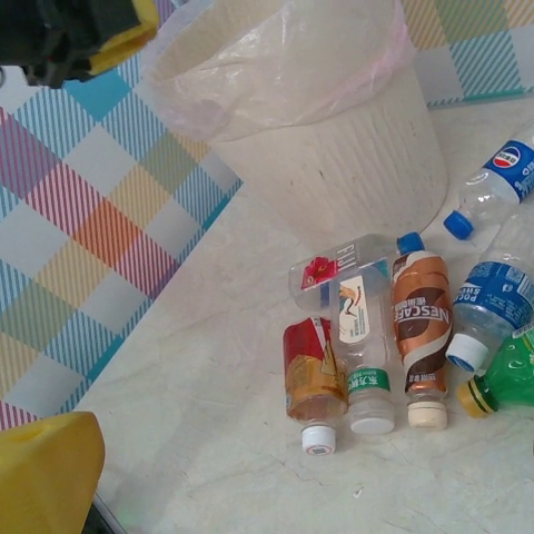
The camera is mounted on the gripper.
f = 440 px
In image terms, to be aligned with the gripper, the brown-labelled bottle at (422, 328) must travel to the left.
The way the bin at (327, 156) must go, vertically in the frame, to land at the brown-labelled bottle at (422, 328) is down.
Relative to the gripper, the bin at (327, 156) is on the right.
